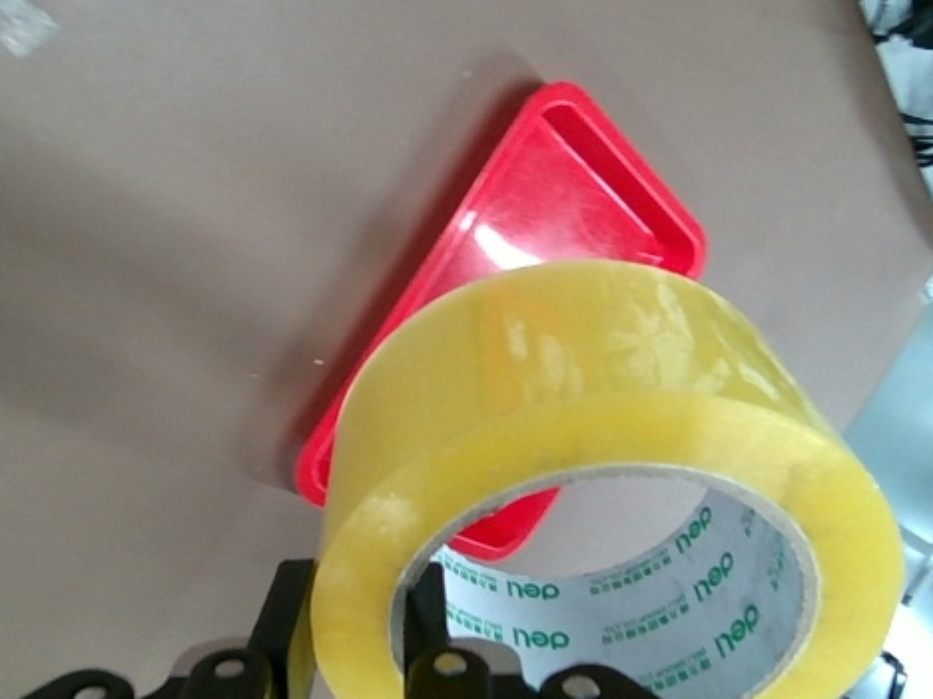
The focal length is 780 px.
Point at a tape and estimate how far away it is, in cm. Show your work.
Position in the image: (565, 373)
Edges: (327, 500), (888, 509)
Size in pixels = sqrt((888 - 327)**2 + (509 - 500)**2) = 561 px
True size ~ 9.6 cm
Distance = focal length * true size / size in pixels = 780 * 9.6 / 561 = 13.3 cm
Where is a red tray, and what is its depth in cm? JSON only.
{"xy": [565, 190], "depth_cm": 59.5}
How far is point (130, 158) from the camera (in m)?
0.413
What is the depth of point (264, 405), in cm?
52.1
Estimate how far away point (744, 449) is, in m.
0.123
